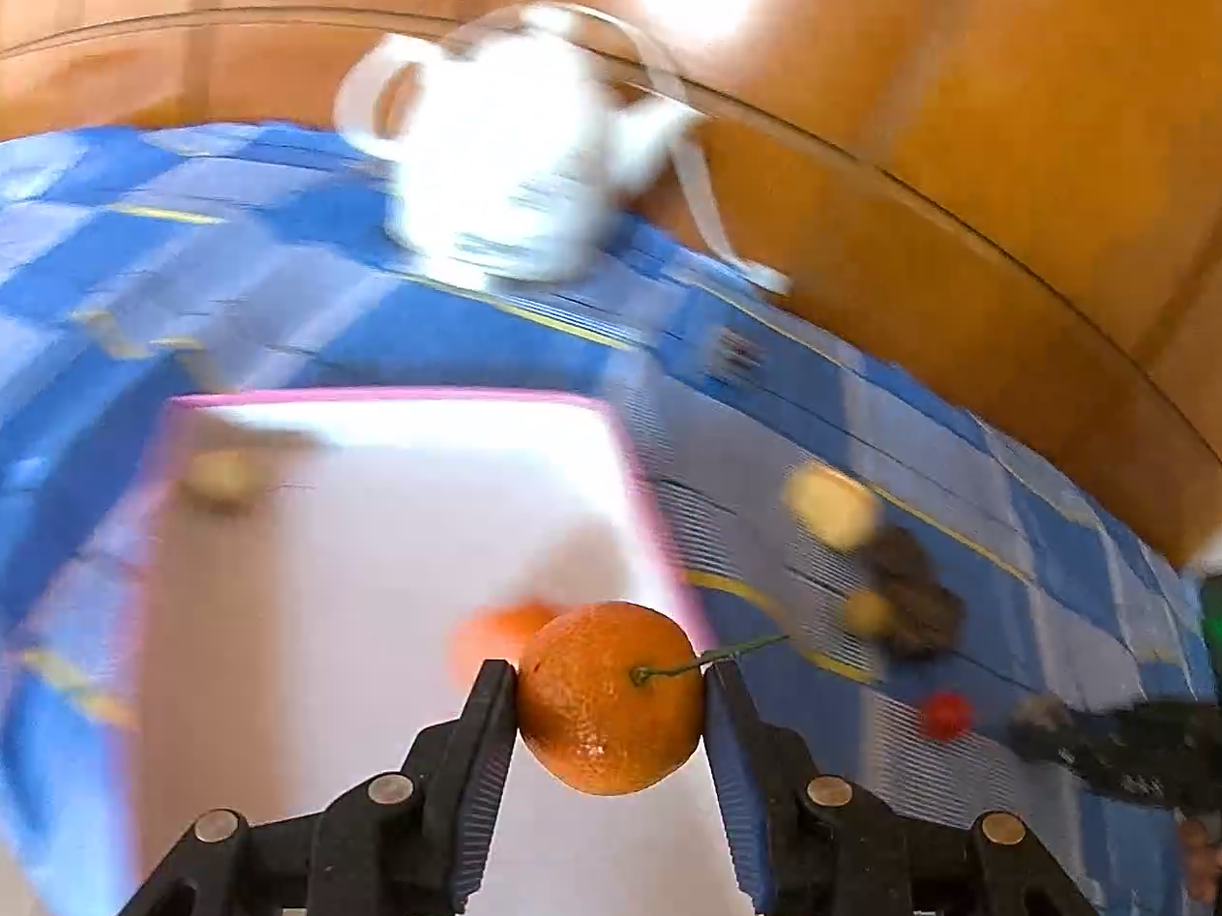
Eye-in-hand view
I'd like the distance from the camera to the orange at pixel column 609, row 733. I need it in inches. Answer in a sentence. Along the camera's viewing axis, the orange at pixel column 609, row 733 is 4 in out.
